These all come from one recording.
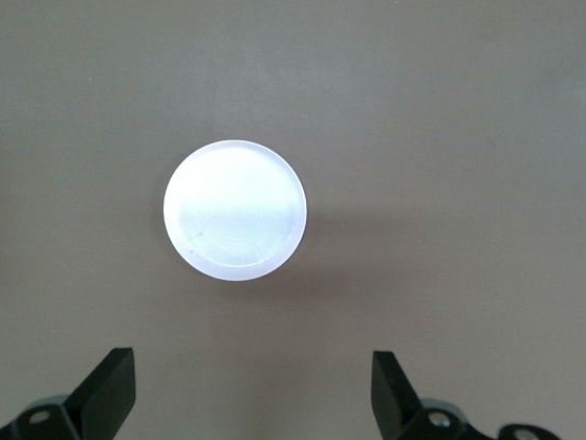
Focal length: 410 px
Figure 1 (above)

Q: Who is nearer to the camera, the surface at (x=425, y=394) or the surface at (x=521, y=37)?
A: surface at (x=521, y=37)
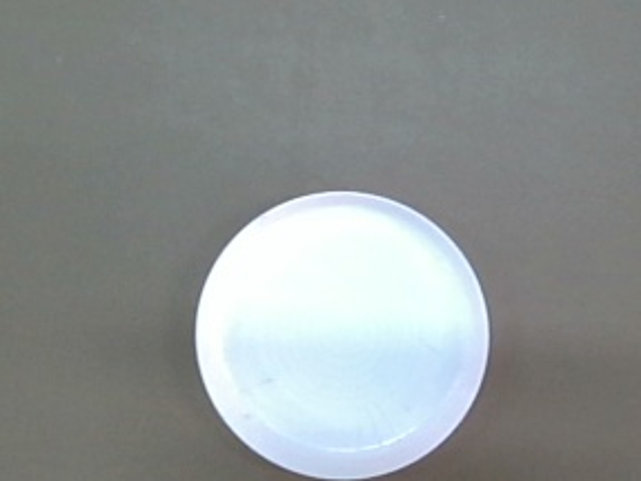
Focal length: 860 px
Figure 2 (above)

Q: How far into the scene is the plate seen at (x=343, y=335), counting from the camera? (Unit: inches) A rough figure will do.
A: 22
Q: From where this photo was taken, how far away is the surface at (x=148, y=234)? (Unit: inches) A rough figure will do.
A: 22
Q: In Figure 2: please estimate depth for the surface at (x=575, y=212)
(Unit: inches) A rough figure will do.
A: 21
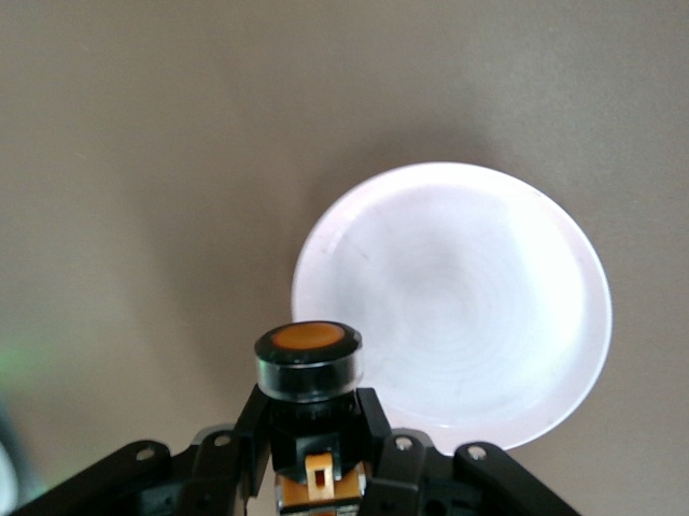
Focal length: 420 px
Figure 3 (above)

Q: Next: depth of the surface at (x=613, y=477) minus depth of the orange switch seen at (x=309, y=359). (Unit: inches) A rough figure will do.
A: 5
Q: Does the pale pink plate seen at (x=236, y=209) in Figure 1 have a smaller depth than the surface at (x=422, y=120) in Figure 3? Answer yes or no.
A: no
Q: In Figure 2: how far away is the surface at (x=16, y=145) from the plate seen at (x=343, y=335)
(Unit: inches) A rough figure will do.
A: 9
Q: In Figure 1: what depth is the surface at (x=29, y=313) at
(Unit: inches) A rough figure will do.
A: 22
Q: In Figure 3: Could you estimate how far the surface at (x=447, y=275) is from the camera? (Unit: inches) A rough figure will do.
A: 10
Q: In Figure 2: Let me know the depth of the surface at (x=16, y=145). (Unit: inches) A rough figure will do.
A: 22
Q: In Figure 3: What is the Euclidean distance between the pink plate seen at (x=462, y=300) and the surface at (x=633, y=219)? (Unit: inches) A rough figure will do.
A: 4
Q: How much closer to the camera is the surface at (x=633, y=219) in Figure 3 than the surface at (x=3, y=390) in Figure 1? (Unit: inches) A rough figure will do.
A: 14
